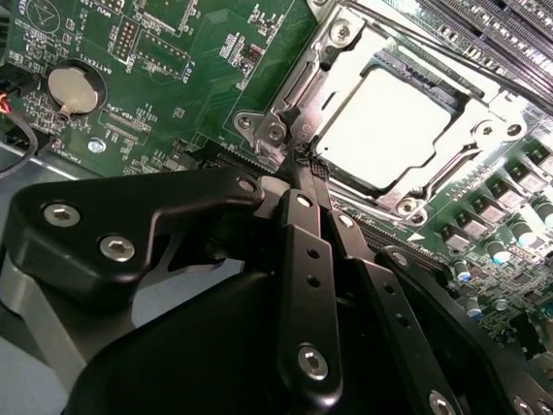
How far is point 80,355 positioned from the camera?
0.062 meters

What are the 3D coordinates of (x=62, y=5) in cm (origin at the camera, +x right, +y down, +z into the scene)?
(-7.9, -7.5, 13.7)

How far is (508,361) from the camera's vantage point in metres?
0.091

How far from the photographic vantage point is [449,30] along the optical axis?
5.18 inches

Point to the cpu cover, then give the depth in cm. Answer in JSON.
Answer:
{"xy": [337, 33], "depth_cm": 13.1}

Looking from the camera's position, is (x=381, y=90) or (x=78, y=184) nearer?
(x=78, y=184)

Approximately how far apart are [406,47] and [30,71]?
0.149 m

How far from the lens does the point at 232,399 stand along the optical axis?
6.1cm

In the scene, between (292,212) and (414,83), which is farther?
(414,83)

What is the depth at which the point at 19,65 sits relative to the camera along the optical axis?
0.152 metres

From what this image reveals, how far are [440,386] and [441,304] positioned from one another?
3.5 cm

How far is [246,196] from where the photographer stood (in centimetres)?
10.7

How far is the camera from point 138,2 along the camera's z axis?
0.135 metres

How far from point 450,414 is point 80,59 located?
0.543 ft

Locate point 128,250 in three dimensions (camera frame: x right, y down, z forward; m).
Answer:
(-0.028, 0.008, 0.072)

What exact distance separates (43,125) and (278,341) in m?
0.159

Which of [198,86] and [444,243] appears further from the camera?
[444,243]

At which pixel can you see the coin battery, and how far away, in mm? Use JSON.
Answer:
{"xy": [68, 89], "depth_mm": 151}

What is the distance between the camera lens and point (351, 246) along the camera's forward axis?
0.369ft
